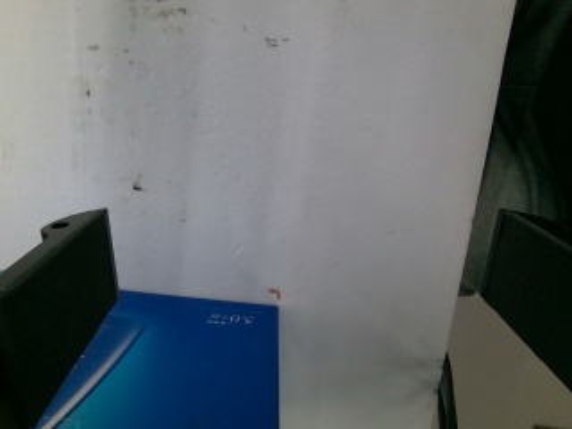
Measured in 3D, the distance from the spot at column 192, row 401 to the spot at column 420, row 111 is 24 cm.
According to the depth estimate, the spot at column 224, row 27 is 27 cm from the camera.
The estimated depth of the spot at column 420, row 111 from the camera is 28 cm.
